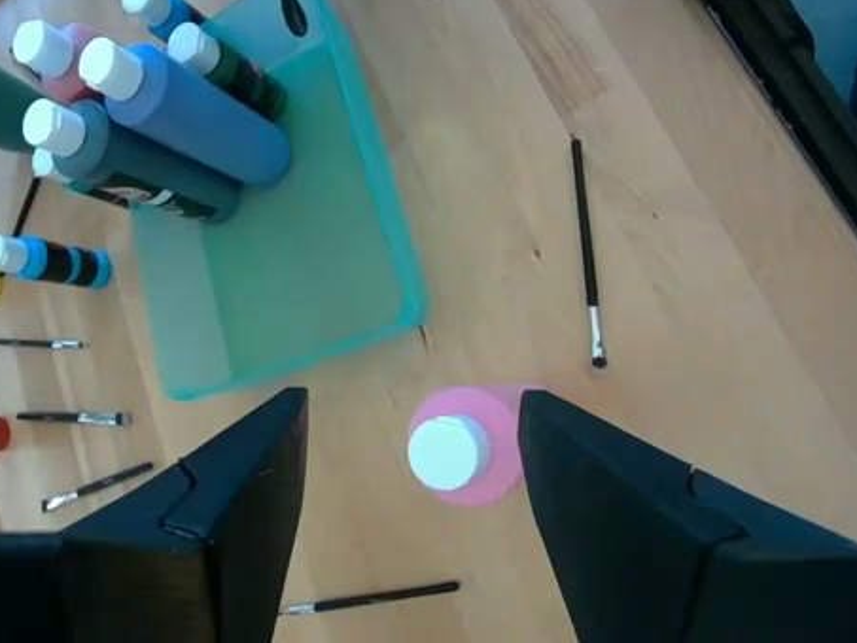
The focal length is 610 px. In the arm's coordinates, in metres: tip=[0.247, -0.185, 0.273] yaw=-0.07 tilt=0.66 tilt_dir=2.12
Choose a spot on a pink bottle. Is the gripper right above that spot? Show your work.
Pink bottle: pixel (460, 447)
Going straight down, the gripper lands at: (569, 416)
Offset right in the picture ~ -0.023 m
Offset up in the picture ~ -0.012 m
Picture right, in the arm's axes = (cos(yaw), sin(yaw)) = (cos(-0.07), sin(-0.07)) = (0.998, -0.070)
Picture up, in the arm's axes = (-sin(yaw), cos(yaw)) = (0.070, 0.998)
Move = offset right * picture right + offset up * picture up = -0.023 * (0.998, -0.070) + (-0.012) * (0.070, 0.998) = (-0.024, -0.010) m
New position = tip + move = (0.247, -0.185) + (-0.024, -0.010) = (0.223, -0.195) m
Distance to move = sqrt((-0.024)**2 + (-0.010)**2) = 0.026 m
Lined up (within 0.02 m)? 0.026 >= 0.02, so no
